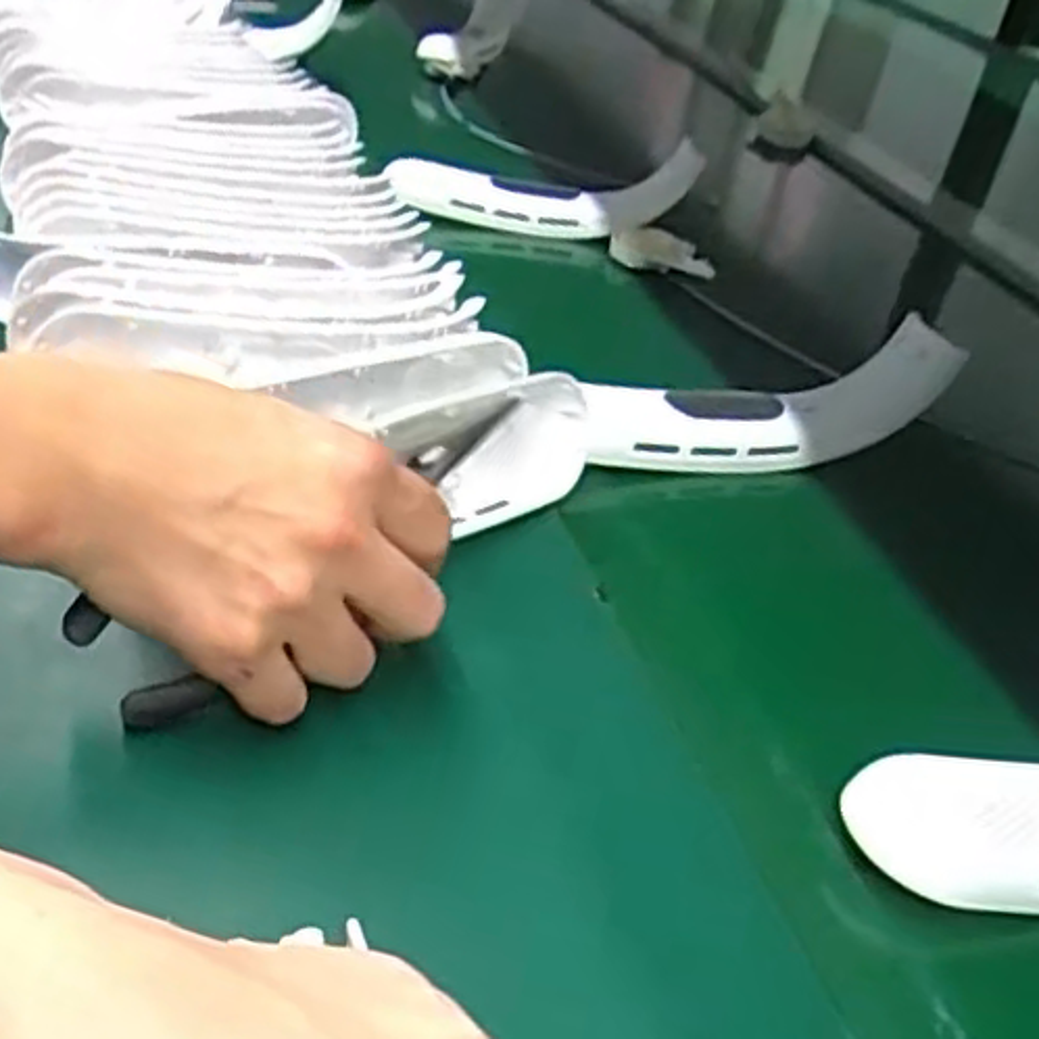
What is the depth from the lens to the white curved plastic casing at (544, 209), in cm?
78.5
